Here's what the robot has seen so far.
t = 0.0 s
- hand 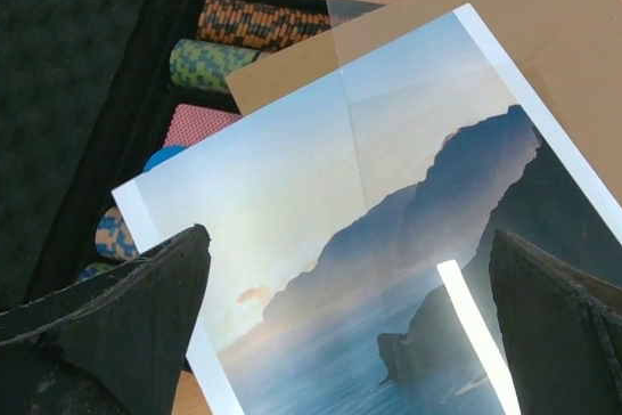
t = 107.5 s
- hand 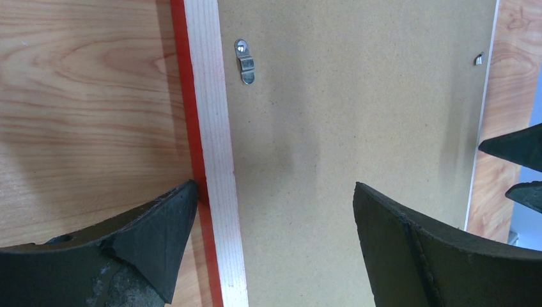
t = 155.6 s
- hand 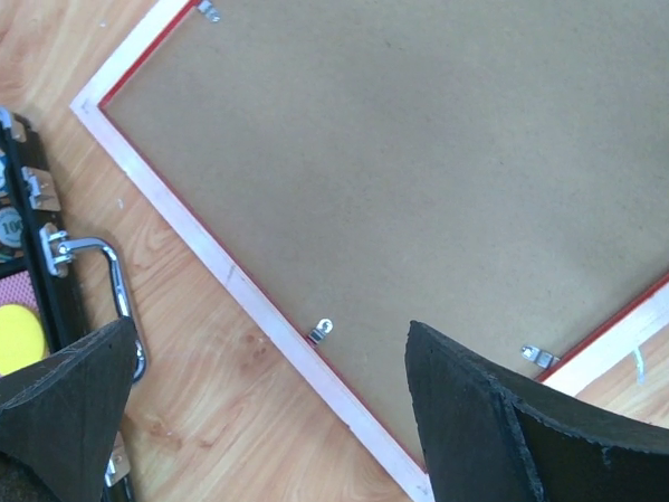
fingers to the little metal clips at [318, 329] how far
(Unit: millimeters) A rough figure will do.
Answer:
155 millimeters
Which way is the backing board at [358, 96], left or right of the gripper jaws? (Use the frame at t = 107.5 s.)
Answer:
right
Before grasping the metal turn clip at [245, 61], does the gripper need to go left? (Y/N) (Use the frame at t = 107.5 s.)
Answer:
Y
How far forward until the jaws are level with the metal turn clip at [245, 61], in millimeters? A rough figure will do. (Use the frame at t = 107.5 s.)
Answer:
50 millimeters
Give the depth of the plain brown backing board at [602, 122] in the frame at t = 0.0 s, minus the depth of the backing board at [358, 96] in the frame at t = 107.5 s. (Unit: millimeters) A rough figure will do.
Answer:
152 millimeters
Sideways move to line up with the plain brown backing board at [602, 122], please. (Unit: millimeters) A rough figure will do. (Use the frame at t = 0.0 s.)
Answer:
right by 181 millimeters
